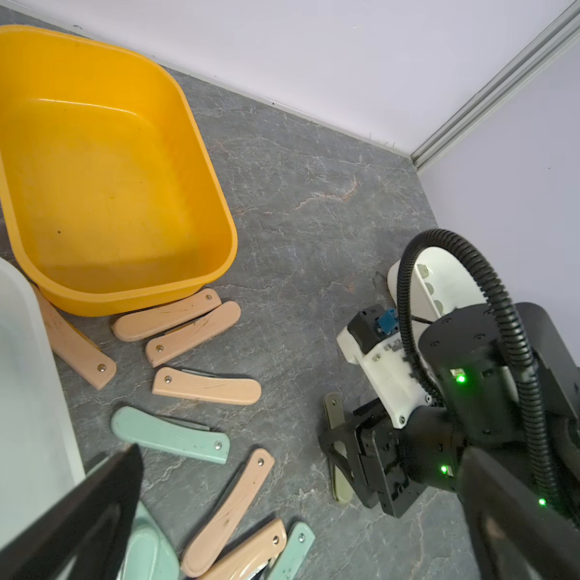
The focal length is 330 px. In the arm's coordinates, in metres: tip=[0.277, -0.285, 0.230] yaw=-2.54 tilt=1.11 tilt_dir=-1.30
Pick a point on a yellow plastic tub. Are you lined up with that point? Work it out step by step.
Yellow plastic tub: pixel (120, 224)
Where the gripper would land if lowered straight down: (140, 487)
Gap right in the picture ≈ -0.067 m
Gap up in the picture ≈ 0.208 m
Picture right, in the arm's axes = (cos(yaw), sin(yaw)) = (cos(-2.54), sin(-2.54)) = (-0.824, -0.566)
Picture up, in the arm's axes = (-sin(yaw), cos(yaw)) = (0.566, -0.824)
Move = gap right × picture right + gap up × picture up = -0.067 × (-0.824, -0.566) + 0.208 × (0.566, -0.824) = (0.173, -0.133) m
New position = tip + move = (0.277, -0.285) + (0.173, -0.133) = (0.450, -0.418) m
Length of the move = √(0.173² + (-0.133)²) = 0.218 m
Lined up (within 0.02 m)? 0.218 ≥ 0.02, so no
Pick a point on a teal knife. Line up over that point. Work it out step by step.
Teal knife: pixel (139, 427)
Where the gripper would land if lowered straight down: (140, 487)
Gap right in the picture ≈ -0.011 m
Gap up in the picture ≈ 0.038 m
Picture right, in the arm's axes = (cos(yaw), sin(yaw)) = (cos(-2.54), sin(-2.54)) = (-0.824, -0.566)
Picture up, in the arm's axes = (-sin(yaw), cos(yaw)) = (0.566, -0.824)
Move = gap right × picture right + gap up × picture up = -0.011 × (-0.824, -0.566) + 0.038 × (0.566, -0.824) = (0.031, -0.025) m
New position = tip + move = (0.277, -0.285) + (0.031, -0.025) = (0.308, -0.310) m
Length of the move = √(0.031² + (-0.025)²) = 0.040 m
Lined up before moving (within 0.02 m)? 0.040 ≥ 0.02, so no
